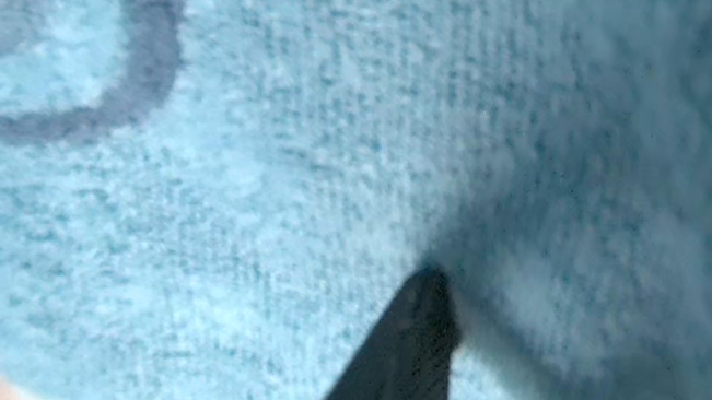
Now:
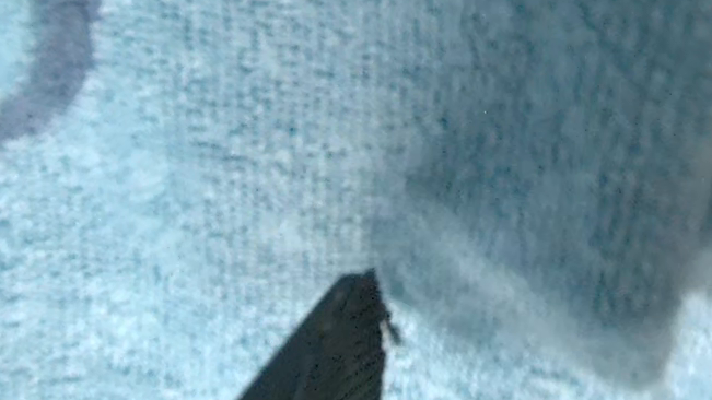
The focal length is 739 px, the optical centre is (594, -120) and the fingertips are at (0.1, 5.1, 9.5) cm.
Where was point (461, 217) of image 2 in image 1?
[553, 260]
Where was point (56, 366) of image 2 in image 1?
[167, 342]
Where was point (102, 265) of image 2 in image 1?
[200, 263]
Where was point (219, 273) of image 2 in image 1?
[322, 268]
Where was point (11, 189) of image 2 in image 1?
[118, 176]
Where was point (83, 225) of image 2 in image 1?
[182, 220]
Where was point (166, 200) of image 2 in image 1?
[262, 199]
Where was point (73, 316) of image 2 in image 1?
[178, 304]
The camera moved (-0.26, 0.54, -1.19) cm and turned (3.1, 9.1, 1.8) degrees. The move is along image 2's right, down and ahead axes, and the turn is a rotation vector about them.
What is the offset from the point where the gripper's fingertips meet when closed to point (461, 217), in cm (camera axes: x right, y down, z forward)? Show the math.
Match in image 1: (553, 260)
Lens distortion: small
With the camera's turn undone = (553, 260) rotated by (-3.1, -9.1, -1.8) degrees = (443, 324)
Shift in y = 324 − 217 = 107 px
Pixels from centre = 324 − (-120) = 444 px
Depth = (focal length × move down − pixels from centre × move ahead) / shift = (739 × 0.54 − 444 × (-1.19)) / 107 = (399.06 − (-528.36)) / 107 = 927.42 / 107 = 8.7 cm
Right of the camera ≈ -1.6 cm
Down from the camera ≈ 3.7 cm
Offset = (right, down, depth) − fingertips = (-1.6, 3.7, 8.7) − (0.1, 5.1, 9.5) = (-1.7, -1.4, -0.8) cm
Would the fingertips close on that exact spot? maybe
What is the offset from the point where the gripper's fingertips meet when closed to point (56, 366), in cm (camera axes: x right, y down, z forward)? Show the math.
Match in image 1: (167, 342)
Lens distortion: small
With the camera's turn undone = (167, 342) rotated by (-3.1, -9.1, -1.8) degrees = (-11, 477)
Shift in y = 477 − 366 = 111 px
Pixels from centre = 477 − (-120) = 597 px
Depth = (focal length × move down − pixels from centre × move ahead) / shift = (739 × 0.54 − 597 × (-1.19)) / 111 = (399.06 − (-710.43)) / 111 = 1109.49 / 111 = 10.0 cm
Right of the camera ≈ -7.3 cm
Down from the camera ≈ 6.2 cm
Offset = (right, down, depth) − fingertips = (-7.3, 6.2, 10.0) − (0.1, 5.1, 9.5) = (-7.4, 1.1, 0.5) cm
Would the fingertips close on that exact spot? no
